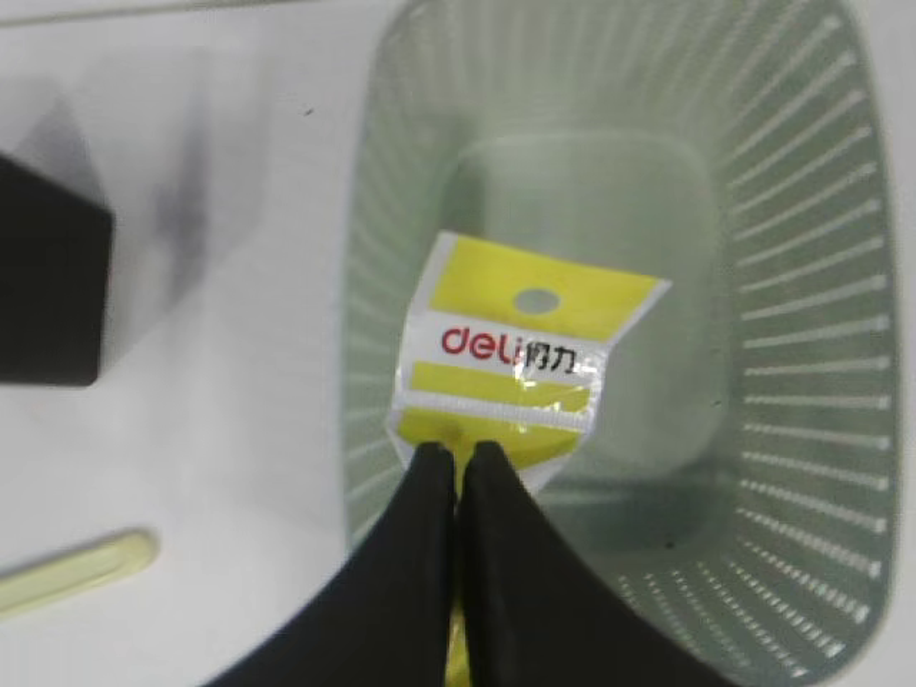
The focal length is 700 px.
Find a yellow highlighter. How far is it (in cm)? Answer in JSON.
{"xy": [72, 571], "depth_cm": 27.9}
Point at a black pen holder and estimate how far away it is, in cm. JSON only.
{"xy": [43, 286], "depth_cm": 25.8}
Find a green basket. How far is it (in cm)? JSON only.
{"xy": [802, 431], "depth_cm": 23.5}
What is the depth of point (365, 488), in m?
0.21
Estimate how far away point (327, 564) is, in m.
0.28
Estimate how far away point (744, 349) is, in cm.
27.3
